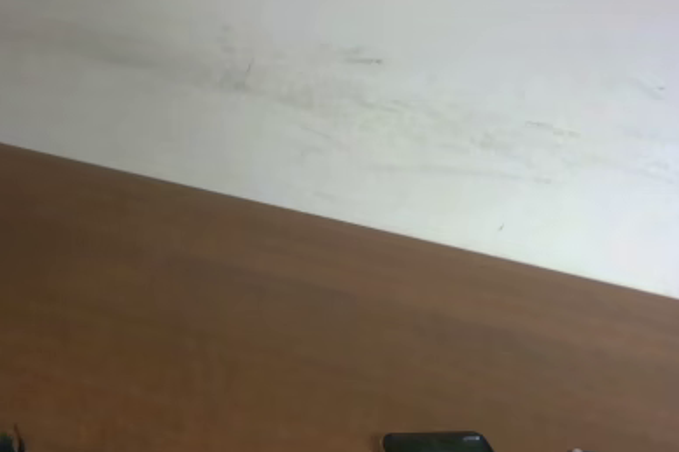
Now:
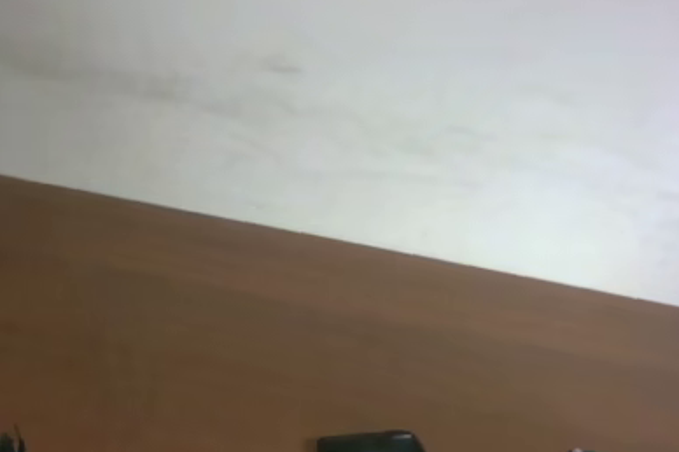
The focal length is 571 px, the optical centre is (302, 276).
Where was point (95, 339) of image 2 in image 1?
[170, 324]
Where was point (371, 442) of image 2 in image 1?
[441, 442]
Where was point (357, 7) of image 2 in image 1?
[439, 0]
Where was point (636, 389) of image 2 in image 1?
out of view
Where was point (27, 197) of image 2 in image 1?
[106, 183]
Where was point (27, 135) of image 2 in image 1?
[107, 124]
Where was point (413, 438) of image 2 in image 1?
[484, 441]
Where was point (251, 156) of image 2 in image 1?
[323, 149]
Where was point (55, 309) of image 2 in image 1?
[132, 293]
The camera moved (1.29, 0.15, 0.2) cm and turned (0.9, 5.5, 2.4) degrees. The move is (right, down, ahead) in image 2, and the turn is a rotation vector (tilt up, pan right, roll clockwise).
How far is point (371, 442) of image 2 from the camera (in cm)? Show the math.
Match in image 1: (441, 442)
Lens distortion: small
With the camera's turn undone = (441, 442) rotated by (-0.9, -5.5, -2.4) degrees = (391, 444)
Disparity in x = 391 - 371 = 20 px
Pixels from centre = 391 - 302 = 89 px
Depth = (focal length × move right - pixels from centre × move ahead) / disparity = (571 × 1.29 - 89 × 0.2) / 20 = (736.59 - 17.8) / 20 = 718.79 / 20 = 35.9 cm
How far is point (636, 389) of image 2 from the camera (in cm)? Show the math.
Match in image 1: out of view, so can't triangulate
Depth ≈ 47.8 cm
